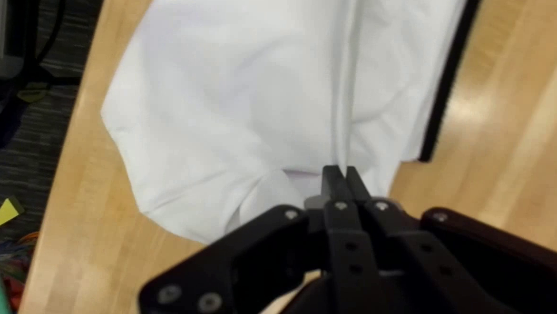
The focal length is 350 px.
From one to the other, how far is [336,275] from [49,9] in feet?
4.473

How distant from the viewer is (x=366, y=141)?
0.305 m

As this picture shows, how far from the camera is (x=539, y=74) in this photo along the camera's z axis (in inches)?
12.23

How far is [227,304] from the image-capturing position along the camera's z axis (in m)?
0.084

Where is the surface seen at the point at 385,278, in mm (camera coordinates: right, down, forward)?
(28, 32, 92)

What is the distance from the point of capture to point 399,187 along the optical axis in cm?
33.1

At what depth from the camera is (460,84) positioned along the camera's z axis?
1.023 ft

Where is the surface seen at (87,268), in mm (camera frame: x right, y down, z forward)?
(-189, 110, 347)

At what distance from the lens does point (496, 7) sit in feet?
0.982

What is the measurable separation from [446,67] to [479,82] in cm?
4.5

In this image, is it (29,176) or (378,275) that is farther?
(29,176)

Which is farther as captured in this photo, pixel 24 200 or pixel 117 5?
pixel 24 200

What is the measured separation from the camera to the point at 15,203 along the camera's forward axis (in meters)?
1.321

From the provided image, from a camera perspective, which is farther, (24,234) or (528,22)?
(24,234)

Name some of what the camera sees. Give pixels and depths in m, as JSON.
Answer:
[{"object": "black strip", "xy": [451, 77], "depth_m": 0.295}, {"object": "pale wooden worktop", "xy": [517, 139], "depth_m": 0.322}]

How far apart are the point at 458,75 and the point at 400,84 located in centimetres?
6.1

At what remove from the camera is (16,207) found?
4.345 ft

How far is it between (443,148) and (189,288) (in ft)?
0.979
